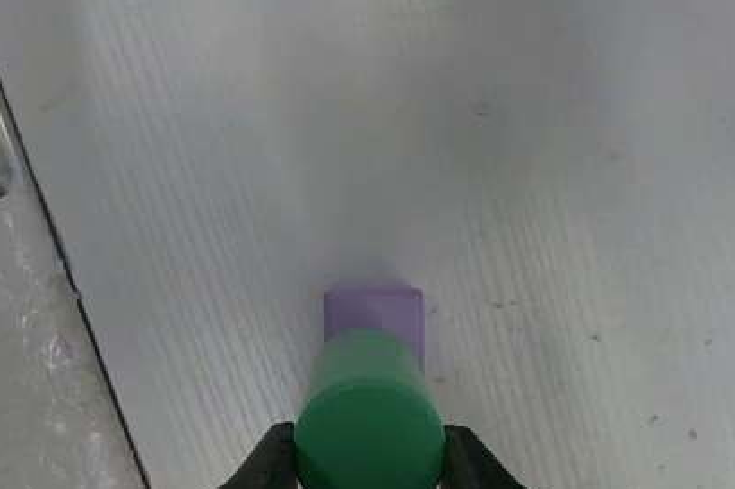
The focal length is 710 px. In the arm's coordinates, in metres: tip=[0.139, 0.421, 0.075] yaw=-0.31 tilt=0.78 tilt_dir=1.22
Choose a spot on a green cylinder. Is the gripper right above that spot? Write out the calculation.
Green cylinder: at (370, 430)
Spot straight below the gripper: (375, 423)
Offset right in the image ≈ -0.002 m
Offset up in the image ≈ 0.002 m
Image right, in the arm's axes = (cos(yaw), sin(yaw)) = (cos(-0.31), sin(-0.31)) = (0.952, -0.305)
Image up, in the arm's axes = (-sin(yaw), cos(yaw)) = (0.305, 0.952)
Move = offset right · image right + offset up · image up = -0.002 · (0.952, -0.305) + 0.002 · (0.305, 0.952) = (-0.001, 0.003) m
Goal = tip + move = (0.139, 0.421) + (-0.001, 0.003) = (0.138, 0.424) m
Distance to move = √((-0.001)² + 0.003²) = 0.003 m
Lined up (within 0.02 m)? 0.003 < 0.02, so yes
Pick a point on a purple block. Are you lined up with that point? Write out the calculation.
Purple block: at (389, 308)
Spot straight below the gripper: (375, 423)
Offset right in the image ≈ 0.006 m
Offset up in the image ≈ 0.021 m
Image right, in the arm's axes = (cos(yaw), sin(yaw)) = (cos(-0.31), sin(-0.31)) = (0.952, -0.305)
Image up, in the arm's axes = (-sin(yaw), cos(yaw)) = (0.305, 0.952)
Move = offset right · image right + offset up · image up = 0.006 · (0.952, -0.305) + 0.021 · (0.305, 0.952) = (0.012, 0.018) m
Goal = tip + move = (0.139, 0.421) + (0.012, 0.018) = (0.151, 0.439) m
Distance to move = √(0.012² + 0.018²) = 0.022 m
Lined up (within 0.02 m)? 0.022 ≥ 0.02, so no
